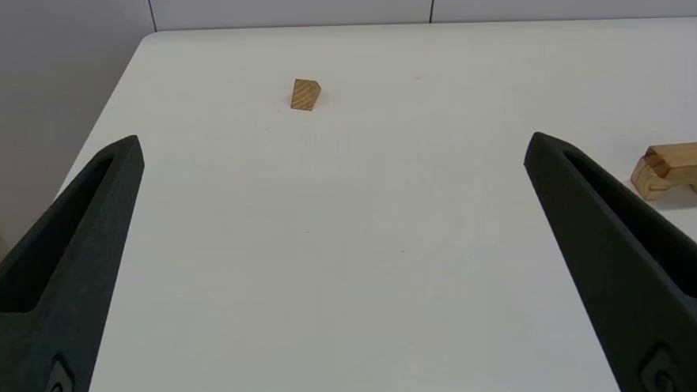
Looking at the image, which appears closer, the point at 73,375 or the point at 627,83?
the point at 73,375

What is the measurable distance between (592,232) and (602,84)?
1.941 feet

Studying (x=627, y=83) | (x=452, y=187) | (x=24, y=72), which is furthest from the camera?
(x=24, y=72)

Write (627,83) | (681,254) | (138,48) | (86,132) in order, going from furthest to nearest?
(86,132) → (138,48) → (627,83) → (681,254)

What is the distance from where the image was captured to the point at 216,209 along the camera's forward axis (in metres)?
0.45

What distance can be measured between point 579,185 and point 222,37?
2.195 ft

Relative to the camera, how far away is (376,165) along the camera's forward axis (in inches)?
19.68

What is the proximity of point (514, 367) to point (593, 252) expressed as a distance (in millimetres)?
279

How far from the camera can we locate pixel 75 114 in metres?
0.80

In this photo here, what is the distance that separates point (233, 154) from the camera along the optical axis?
1.659 feet

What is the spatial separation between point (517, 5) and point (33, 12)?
2.260 ft

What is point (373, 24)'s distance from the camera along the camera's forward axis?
729mm

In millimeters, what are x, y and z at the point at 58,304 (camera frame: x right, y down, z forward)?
(-42, 16, 70)

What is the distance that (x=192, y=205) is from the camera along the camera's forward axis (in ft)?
1.48

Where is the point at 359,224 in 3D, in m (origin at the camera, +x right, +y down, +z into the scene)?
(0.008, 0.024, 0.444)

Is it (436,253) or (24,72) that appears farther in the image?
(24,72)

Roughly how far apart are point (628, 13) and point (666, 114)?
25.4 centimetres

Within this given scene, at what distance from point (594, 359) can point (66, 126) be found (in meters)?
0.82

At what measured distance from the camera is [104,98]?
0.78 metres

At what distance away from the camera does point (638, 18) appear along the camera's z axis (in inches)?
29.90

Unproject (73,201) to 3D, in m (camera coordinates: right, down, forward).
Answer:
(-0.050, 0.001, 0.089)

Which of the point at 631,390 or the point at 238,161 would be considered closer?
the point at 631,390

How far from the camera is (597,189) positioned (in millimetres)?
107
